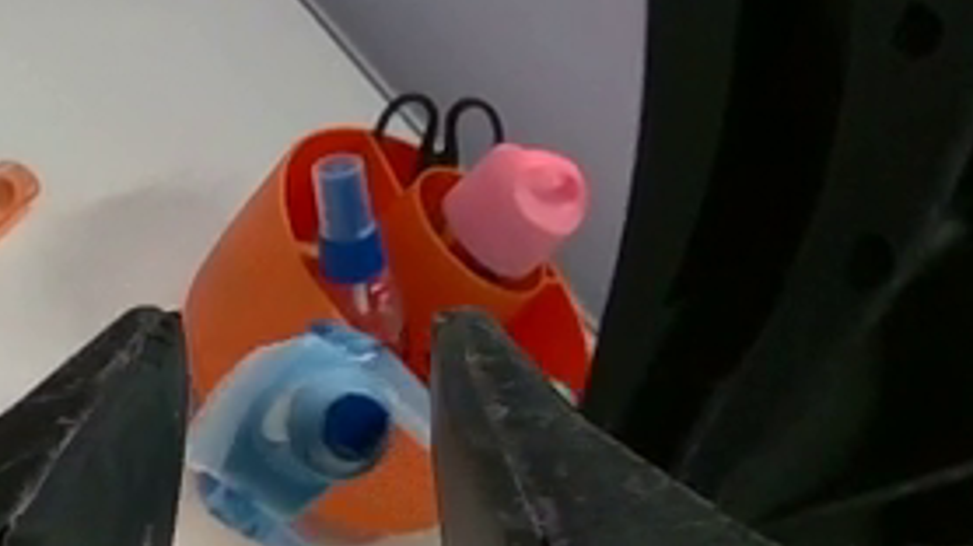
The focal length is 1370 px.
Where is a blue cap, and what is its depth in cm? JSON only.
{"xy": [351, 253], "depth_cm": 45.9}
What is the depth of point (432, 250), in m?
0.485
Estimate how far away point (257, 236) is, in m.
0.495
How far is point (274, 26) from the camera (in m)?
0.781
